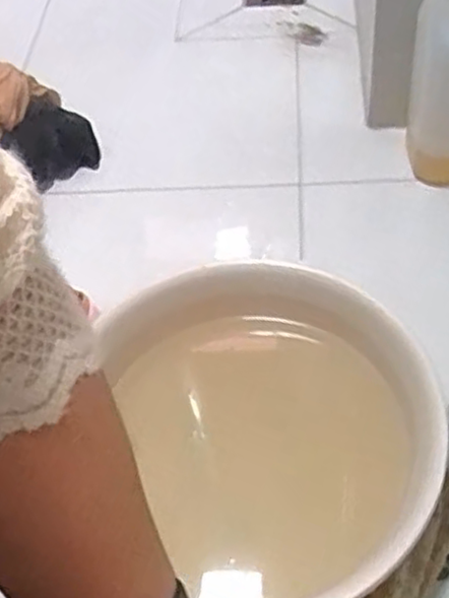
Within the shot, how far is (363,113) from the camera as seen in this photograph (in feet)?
2.987

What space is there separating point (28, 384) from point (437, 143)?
2.279 feet

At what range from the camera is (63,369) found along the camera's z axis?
247 mm

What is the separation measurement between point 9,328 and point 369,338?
0.387 metres

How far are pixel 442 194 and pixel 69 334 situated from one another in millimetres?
666

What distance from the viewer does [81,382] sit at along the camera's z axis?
10.00 inches

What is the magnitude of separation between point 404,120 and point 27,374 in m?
0.712

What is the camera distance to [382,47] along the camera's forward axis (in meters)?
0.837

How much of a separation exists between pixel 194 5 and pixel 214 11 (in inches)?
1.93

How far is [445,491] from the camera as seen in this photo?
0.565 metres

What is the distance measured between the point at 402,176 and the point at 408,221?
0.184ft

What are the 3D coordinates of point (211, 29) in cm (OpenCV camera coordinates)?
(-1.9, -43.1, 113.6)

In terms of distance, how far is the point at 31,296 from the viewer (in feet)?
0.796

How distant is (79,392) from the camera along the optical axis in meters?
0.253

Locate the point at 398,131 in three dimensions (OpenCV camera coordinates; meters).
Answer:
(0.215, -0.206, 0.859)

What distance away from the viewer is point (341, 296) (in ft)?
1.924

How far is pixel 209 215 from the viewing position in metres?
0.926

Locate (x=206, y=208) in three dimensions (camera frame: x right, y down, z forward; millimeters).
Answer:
(-22, -118, 921)
